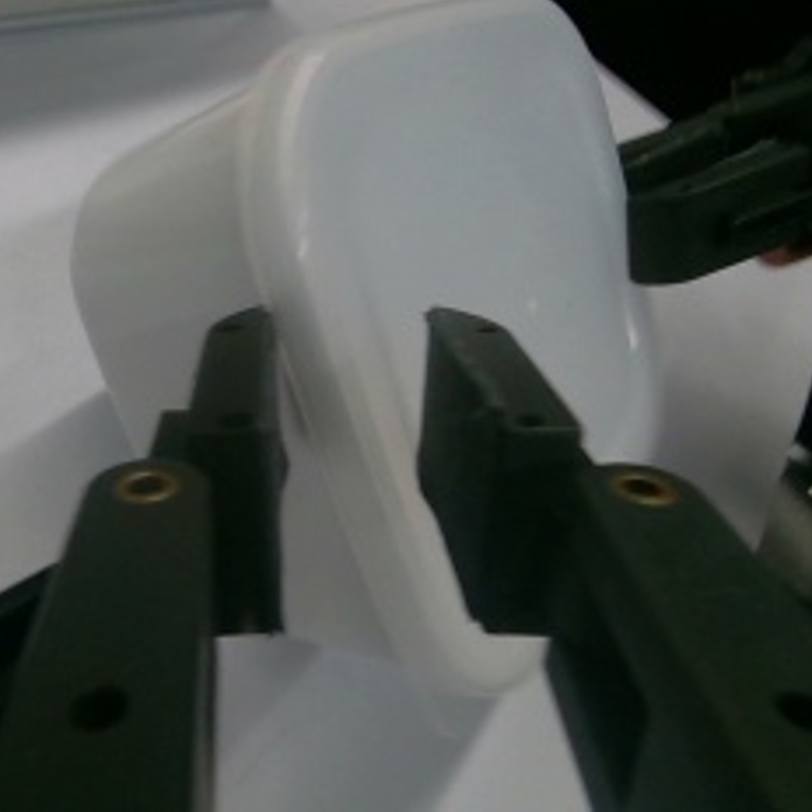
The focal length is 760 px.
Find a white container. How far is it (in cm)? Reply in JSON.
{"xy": [390, 190], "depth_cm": 12.9}
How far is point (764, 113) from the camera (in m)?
0.20
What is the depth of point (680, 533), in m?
0.07
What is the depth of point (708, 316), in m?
0.36
